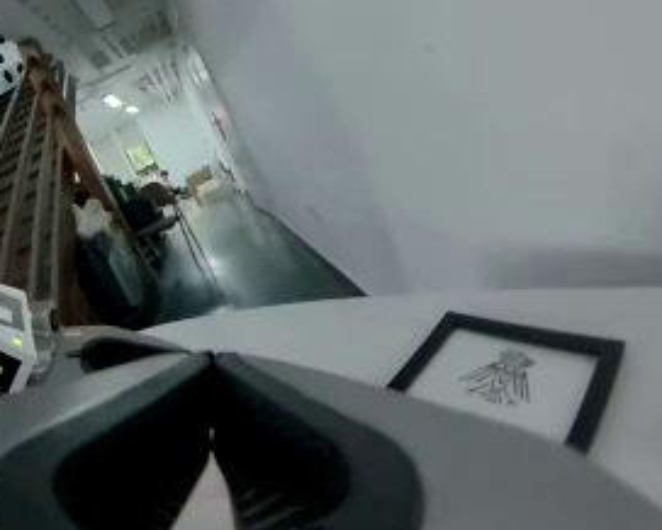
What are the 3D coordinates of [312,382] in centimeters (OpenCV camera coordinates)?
(-0.4, 3.0, 9.7)

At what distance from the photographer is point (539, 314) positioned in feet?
1.101

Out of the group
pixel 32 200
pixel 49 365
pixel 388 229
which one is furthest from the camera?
pixel 32 200

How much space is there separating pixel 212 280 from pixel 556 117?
2.642 meters

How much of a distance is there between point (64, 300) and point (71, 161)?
4.553 ft

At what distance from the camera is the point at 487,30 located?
16.50 inches

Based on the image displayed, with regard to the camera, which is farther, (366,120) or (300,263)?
(300,263)

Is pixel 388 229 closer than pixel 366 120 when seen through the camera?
No

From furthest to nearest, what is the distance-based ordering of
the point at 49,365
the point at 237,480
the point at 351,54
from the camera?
the point at 351,54
the point at 49,365
the point at 237,480

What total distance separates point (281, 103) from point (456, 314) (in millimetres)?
1271

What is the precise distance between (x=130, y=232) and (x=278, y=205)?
48.59 inches

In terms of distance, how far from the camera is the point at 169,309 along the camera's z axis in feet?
8.464

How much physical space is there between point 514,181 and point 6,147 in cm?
208.5

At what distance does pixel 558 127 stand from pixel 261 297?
6.742 ft

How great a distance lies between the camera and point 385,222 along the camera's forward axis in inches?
43.83

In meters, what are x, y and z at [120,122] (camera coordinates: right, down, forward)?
(-2.305, -1.535, 3.395)

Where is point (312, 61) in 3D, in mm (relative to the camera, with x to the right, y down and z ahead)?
(-28, -558, 927)

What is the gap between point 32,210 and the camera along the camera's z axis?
147.1 cm

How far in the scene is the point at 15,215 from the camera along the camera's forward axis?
1.246 metres

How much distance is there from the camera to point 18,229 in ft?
4.173

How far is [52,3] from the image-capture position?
196.5cm

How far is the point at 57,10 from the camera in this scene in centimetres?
213.1

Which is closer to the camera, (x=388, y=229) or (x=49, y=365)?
(x=49, y=365)
